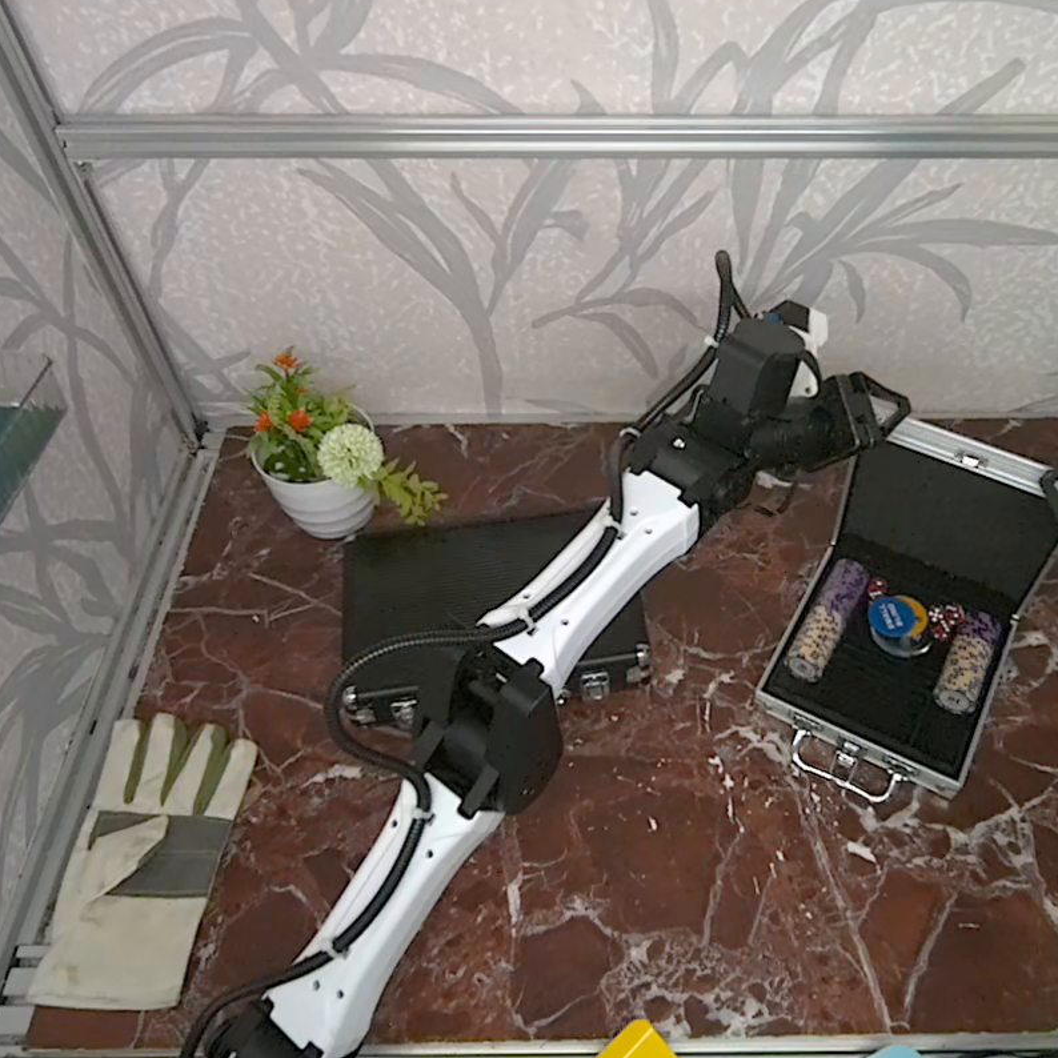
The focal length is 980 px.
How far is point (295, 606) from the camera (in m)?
1.064
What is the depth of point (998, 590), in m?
0.996
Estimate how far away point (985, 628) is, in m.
0.990
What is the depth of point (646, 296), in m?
1.136
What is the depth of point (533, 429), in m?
1.232
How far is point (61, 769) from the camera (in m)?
0.993
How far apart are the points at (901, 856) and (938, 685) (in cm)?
17.0
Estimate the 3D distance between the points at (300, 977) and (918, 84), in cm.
93.1
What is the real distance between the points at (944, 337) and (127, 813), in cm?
102.0
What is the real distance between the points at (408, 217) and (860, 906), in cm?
81.2
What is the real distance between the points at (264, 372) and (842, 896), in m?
0.764
